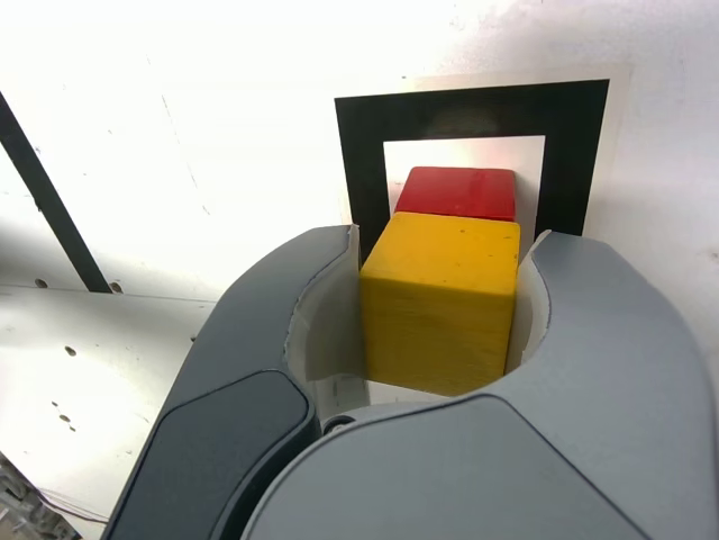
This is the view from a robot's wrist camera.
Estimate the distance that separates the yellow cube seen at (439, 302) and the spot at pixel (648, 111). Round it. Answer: They're about 11cm apart.
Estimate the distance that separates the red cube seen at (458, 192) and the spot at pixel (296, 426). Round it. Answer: They're about 11cm apart.
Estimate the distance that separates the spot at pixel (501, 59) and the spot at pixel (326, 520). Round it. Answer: They're about 15cm apart.
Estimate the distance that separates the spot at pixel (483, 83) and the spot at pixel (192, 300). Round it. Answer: They're about 20cm apart.
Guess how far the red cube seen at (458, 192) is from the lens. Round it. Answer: The depth is 15cm.
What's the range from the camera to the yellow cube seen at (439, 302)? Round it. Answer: The yellow cube seen at (439, 302) sits about 11cm away.
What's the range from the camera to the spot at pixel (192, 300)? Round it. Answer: Somewhere near 26cm.
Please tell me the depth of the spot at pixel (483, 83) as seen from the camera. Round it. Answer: 16cm or so.
